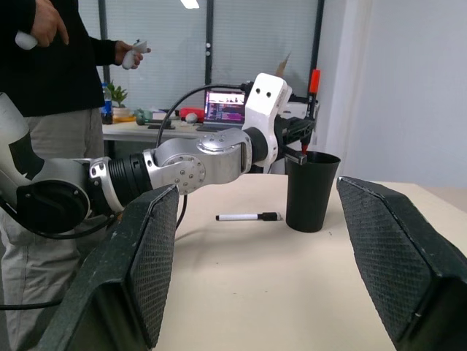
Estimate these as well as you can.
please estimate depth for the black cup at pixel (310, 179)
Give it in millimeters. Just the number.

406

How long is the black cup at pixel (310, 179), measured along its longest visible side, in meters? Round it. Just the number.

0.13

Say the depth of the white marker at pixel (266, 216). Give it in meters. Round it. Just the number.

0.47

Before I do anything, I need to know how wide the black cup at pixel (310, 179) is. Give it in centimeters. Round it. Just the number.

6

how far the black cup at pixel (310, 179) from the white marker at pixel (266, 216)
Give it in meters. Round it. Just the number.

0.11

